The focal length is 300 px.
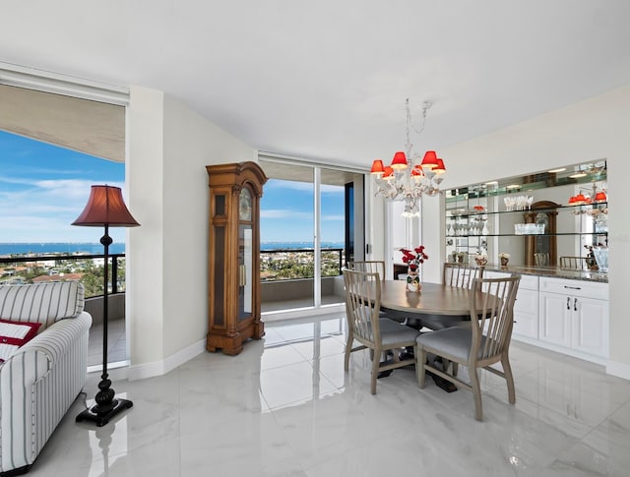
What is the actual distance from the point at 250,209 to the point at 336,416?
2398 millimetres

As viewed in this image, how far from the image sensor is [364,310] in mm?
2504

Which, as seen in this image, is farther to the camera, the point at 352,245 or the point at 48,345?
the point at 352,245

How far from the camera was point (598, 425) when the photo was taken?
6.35 feet

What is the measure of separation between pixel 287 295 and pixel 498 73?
14.2 ft

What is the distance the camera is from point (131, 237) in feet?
8.63

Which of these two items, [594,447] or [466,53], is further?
[466,53]

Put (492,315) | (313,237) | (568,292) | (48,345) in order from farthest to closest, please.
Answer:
(313,237)
(568,292)
(492,315)
(48,345)

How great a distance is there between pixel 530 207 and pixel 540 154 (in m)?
0.81

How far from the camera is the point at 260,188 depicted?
12.2 feet

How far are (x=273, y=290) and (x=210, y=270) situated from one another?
2.17 meters

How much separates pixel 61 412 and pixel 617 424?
363cm

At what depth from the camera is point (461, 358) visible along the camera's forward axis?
2.11 metres

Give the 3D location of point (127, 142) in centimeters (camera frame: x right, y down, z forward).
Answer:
(-167, -86, 263)

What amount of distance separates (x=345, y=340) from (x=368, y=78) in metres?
2.84

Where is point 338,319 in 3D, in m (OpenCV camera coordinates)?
(0.36, 1.25, 4.59)

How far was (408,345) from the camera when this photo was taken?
8.09 feet

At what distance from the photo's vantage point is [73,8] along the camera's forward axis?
5.74 ft

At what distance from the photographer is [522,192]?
159 inches

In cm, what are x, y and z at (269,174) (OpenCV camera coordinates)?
(-79, -111, 512)

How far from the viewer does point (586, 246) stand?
3404 mm

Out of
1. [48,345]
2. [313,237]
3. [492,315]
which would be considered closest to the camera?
[48,345]
